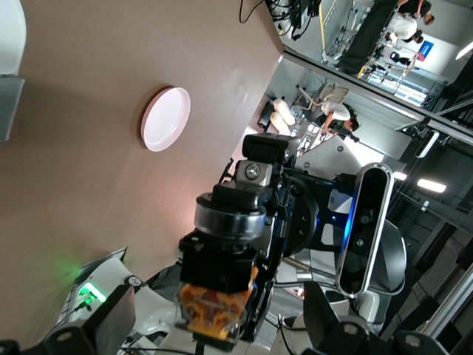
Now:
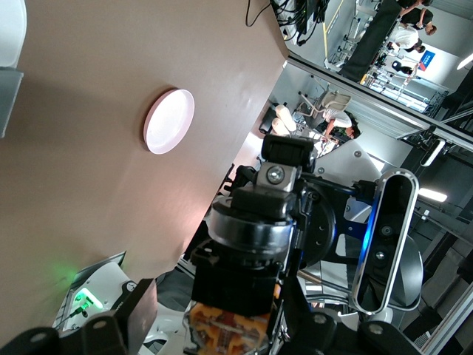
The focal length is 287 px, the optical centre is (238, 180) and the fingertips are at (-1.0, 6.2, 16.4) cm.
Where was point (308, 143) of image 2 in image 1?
[283, 142]
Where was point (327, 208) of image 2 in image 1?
[309, 200]
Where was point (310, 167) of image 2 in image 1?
[287, 163]
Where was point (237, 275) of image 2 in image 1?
[217, 258]
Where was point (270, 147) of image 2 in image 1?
[250, 146]
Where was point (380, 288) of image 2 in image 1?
[361, 273]
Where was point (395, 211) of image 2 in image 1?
[374, 202]
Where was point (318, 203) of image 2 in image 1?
[300, 196]
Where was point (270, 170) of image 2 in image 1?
[248, 167]
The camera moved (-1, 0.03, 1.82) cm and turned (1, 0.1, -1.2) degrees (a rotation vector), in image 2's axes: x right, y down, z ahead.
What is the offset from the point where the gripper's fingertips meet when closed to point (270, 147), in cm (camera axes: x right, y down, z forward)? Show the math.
Same point in image 1: (250, 146)
Lens distortion: small
Corrected for the turn = (250, 146) rotated by (-1, -0.1, 1.2) degrees = (250, 151)
Disparity in x = 250 - 270 = -20 px
Pixels from centre = 250 - 238 = 12 px
Depth = (focal length × move right - pixels from centre × move ahead) / disparity = (287 × (-1) - 12 × 1.82) / (-20) = (-287 - 21.84) / (-20) = -308.84 / (-20) = 15.4 cm
Right of the camera = (x - centre x) × depth / focal length = (270 - 238) × 15.4 / 287 = 1.7 cm
Down from the camera = (y - centre y) × depth / focal length = (147 - 180) × 15.4 / 287 = -1.8 cm
Offset = (right, down, depth) - fingertips = (1.7, -1.8, 15.4) - (-1.0, 6.2, 16.4) = (2.7, -8.0, -1.0) cm
Between the fingers? no
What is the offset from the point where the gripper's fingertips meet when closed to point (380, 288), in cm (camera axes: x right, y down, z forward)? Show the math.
Same point in image 1: (361, 273)
Lens distortion: small
Corrected for the turn = (361, 273) rotated by (-1, -0.1, 1.2) degrees = (359, 281)
Disparity in x = 359 - 380 = -21 px
Pixels from centre = 359 - 238 = 121 px
Depth = (focal length × move right - pixels from centre × move ahead) / disparity = (287 × (-1) - 121 × 1.82) / (-21) = (-287 - 220.22) / (-21) = -507.22 / (-21) = 24.2 cm
Right of the camera ≈ 12.0 cm
Down from the camera ≈ 9.2 cm
Offset = (right, down, depth) - fingertips = (12.0, 9.2, 24.2) - (-1.0, 6.2, 16.4) = (13.0, 3.0, 7.8) cm
Between the fingers? no
